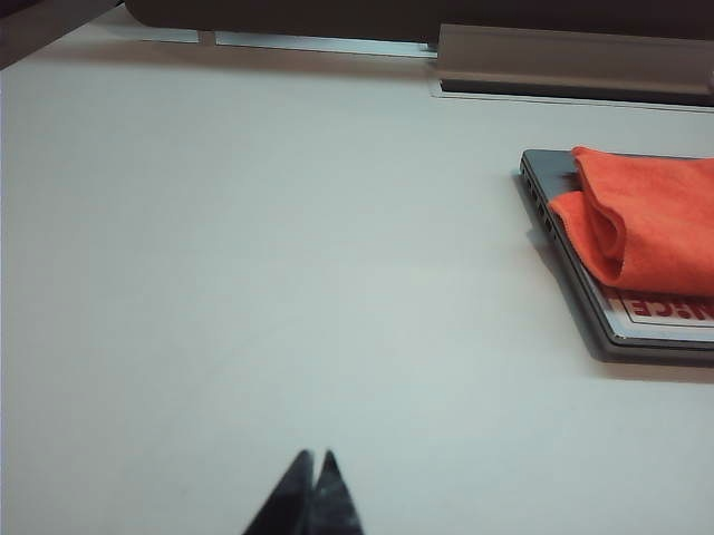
(1) Guess how far the white sticker at (669, 308) is from the lens. Report lengths in m. A rough figure will do.
Solution: 0.29 metres
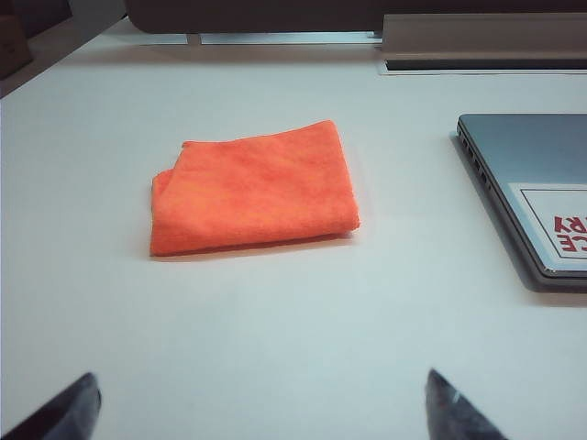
(2) Guess how far the laptop at (532, 196) is from the lens. Report lengths in m. A rough figure will do.
Solution: 0.32 metres
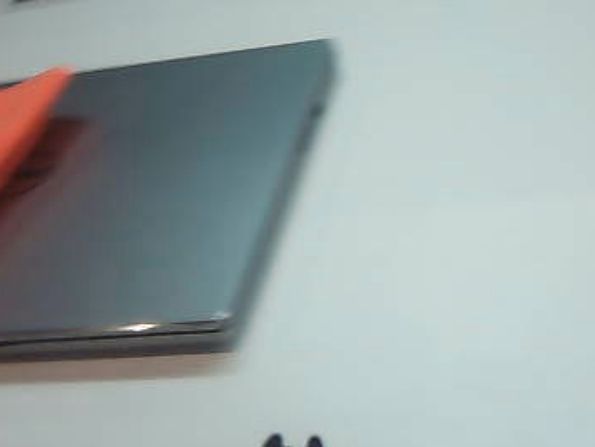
(3) Guess how far the lid at (172, 192) is from the lens. Report lengths in m. A rough figure will do.
Solution: 0.39 metres
